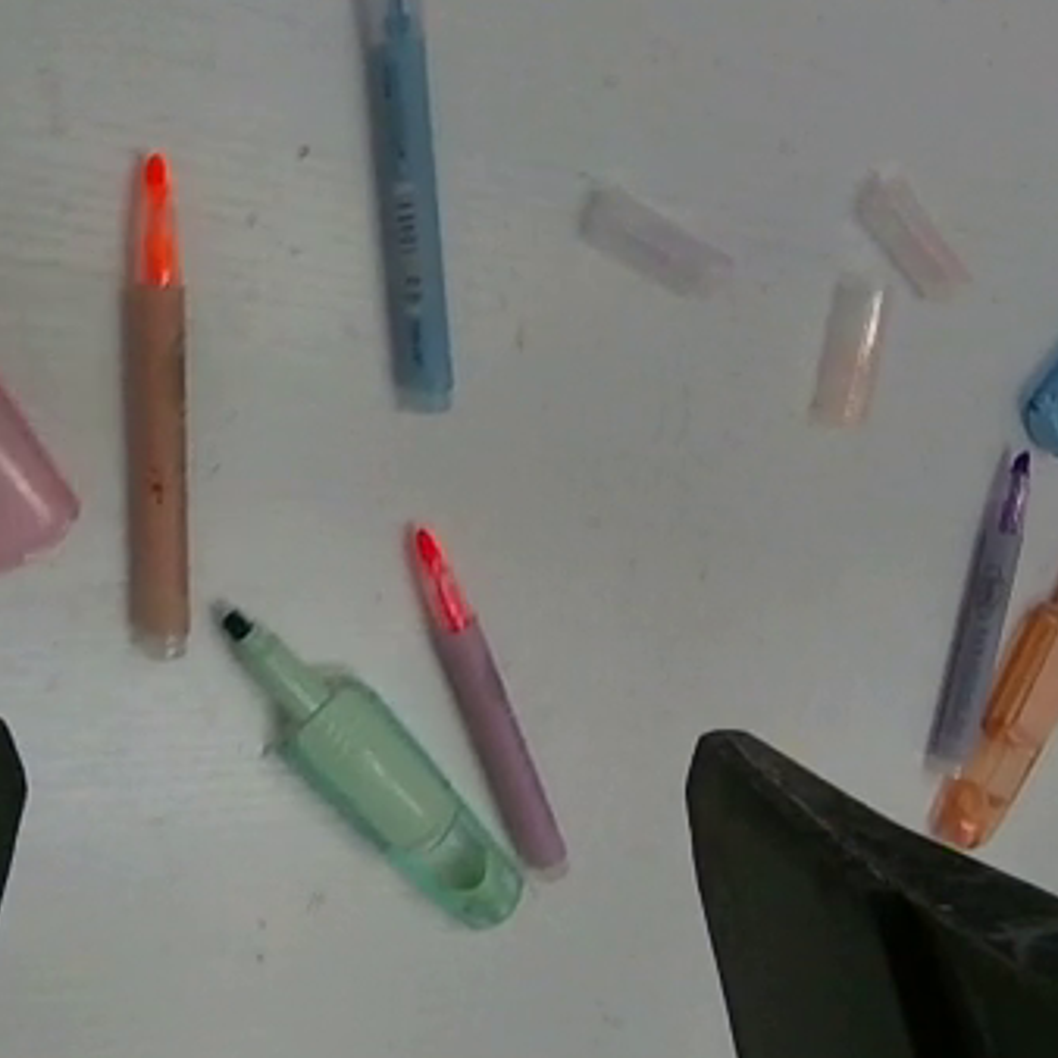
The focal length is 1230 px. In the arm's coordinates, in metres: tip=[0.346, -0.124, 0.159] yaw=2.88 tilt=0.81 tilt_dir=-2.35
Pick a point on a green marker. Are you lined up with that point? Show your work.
Green marker: at (342, 737)
Where the gripper would land if lowered straight down: (83, 581)
Offset right in the picture ≈ 0.056 m
Offset up in the picture ≈ -0.040 m
Picture right, in the arm's axes = (cos(yaw), sin(yaw)) = (cos(2.88), sin(2.88)) = (-0.966, 0.259)
Picture up, in the arm's axes = (-sin(yaw), cos(yaw)) = (-0.259, -0.966)
Move = offset right * picture right + offset up * picture up = 0.056 * (-0.966, 0.259) + (-0.040) * (-0.259, -0.966) = (-0.044, 0.053) m
New position = tip + move = (0.346, -0.124) + (-0.044, 0.053) = (0.302, -0.071) m
Length of the move = sqrt((-0.044)^2 + 0.053^2) = 0.069 m
Lined up (within 0.02 m)? 0.069 >= 0.02, so no
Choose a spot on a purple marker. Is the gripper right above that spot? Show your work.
Purple marker: at (467, 665)
Where the gripper would land if lowered straight down: (83, 581)
Offset right in the picture ≈ 0.092 m
Offset up in the picture ≈ -0.027 m
Picture right, in the arm's axes = (cos(yaw), sin(yaw)) = (cos(2.88), sin(2.88)) = (-0.966, 0.259)
Picture up, in the arm's axes = (-sin(yaw), cos(yaw)) = (-0.259, -0.966)
Move = offset right * picture right + offset up * picture up = 0.092 * (-0.966, 0.259) + (-0.027) * (-0.259, -0.966) = (-0.082, 0.050) m
New position = tip + move = (0.346, -0.124) + (-0.082, 0.050) = (0.264, -0.074) m
Length of the move = sqrt((-0.082)^2 + 0.050^2) = 0.096 m
Lined up (within 0.02 m)? 0.096 >= 0.02, so no
